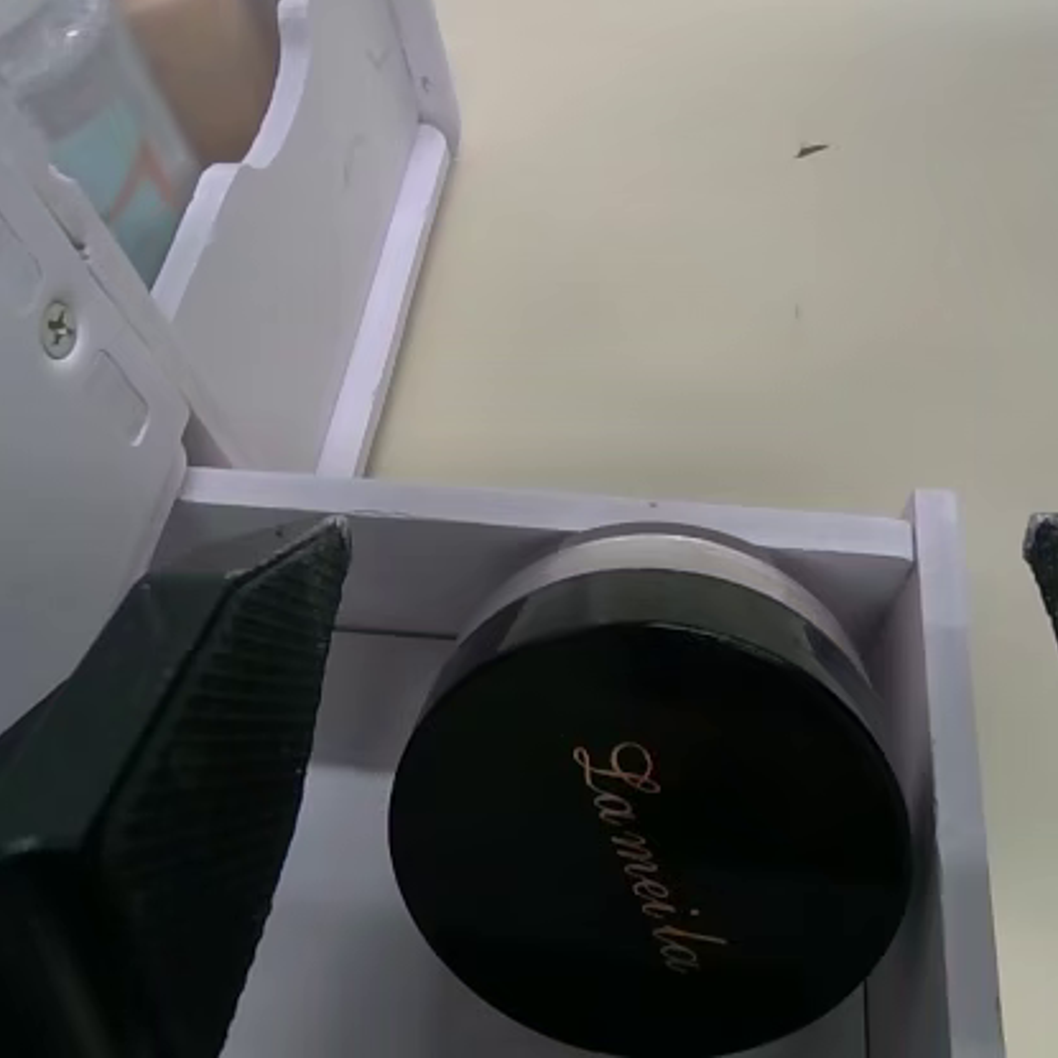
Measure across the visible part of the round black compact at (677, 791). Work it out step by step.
Actual span ≈ 4.7 cm
Endpoints: (397, 873), (872, 735)
Span in pixels = √((872 - 397)² + (873 - 735)²) = 495 px
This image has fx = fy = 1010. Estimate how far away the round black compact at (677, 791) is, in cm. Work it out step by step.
Distance from the camera = focal length × actual span / span in pixels = 1010 × 4.7 / 495 = 9.6 cm
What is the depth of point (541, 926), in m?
0.10
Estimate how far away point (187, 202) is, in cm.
15.0
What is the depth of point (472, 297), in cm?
21.4
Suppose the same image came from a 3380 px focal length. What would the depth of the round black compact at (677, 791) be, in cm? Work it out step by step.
Distance from the camera = focal length × actual span / span in pixels = 3380 × 4.7 / 495 = 32.1 cm
